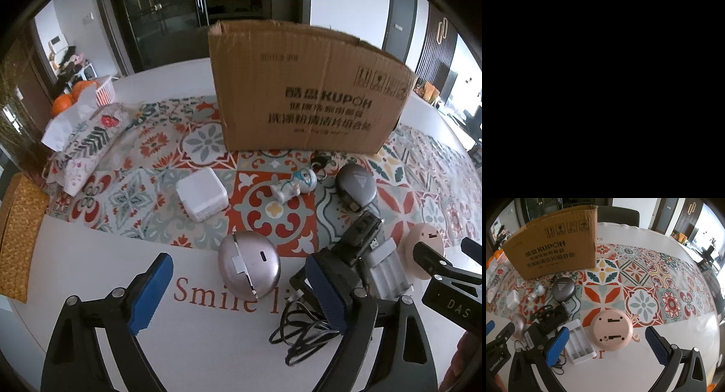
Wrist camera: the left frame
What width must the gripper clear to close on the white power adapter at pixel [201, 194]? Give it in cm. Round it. 4 cm
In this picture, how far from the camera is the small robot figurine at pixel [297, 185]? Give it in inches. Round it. 7 in
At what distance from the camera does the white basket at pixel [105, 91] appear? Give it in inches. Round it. 13 in
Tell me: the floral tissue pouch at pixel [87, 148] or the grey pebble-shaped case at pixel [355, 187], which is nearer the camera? The grey pebble-shaped case
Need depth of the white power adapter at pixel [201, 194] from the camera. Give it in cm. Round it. 18 cm
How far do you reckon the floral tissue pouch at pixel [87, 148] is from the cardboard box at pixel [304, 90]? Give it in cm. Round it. 32 cm
